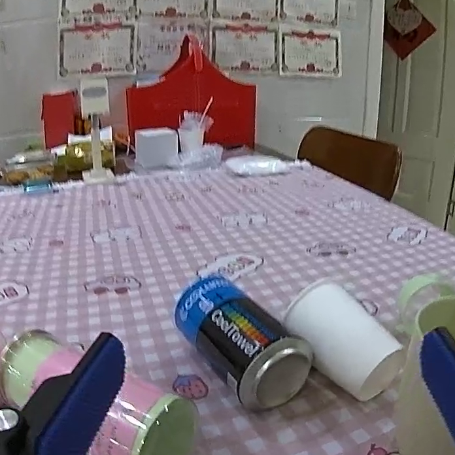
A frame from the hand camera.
Q1. For a robot that picked up the white paper cup near x=356, y=352, which way would it carry it to reach the blue-black CoolTowel can near x=247, y=346, left or right in the frame?
(1) right (2) left
A1. (2) left

Q2. Is the width of the white paper cup near x=356, y=352 shorter than 5.5 inches?
(1) No (2) Yes
A2. (2) Yes

Q3. In the robot's view, is the blue-black CoolTowel can near x=247, y=346 wider than 1 inch?
(1) No (2) Yes
A3. (2) Yes

